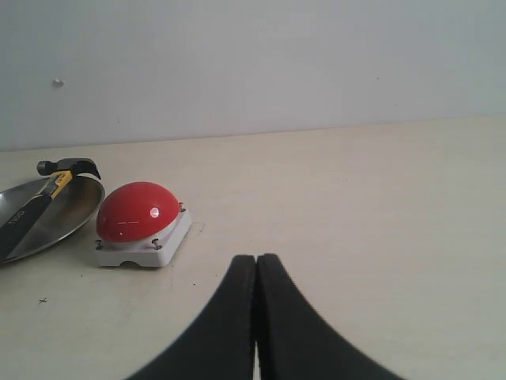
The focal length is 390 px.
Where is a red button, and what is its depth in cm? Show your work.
Pixel: (137, 210)
Opposite edges: (97, 220), (177, 200)
Span in pixels = √((177 − 97)² + (220 − 200)²) = 82 px
Physical span ≈ 8.6 cm
Depth = focal length × physical span / span in pixels = 390 × 8.6 / 82 = 40.9 cm
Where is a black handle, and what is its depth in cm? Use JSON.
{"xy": [16, 227], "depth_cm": 46.7}
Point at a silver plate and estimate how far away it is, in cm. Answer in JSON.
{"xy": [77, 201], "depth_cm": 56.4}
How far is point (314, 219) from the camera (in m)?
0.463
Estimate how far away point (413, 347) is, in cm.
30.3
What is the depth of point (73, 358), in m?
0.334
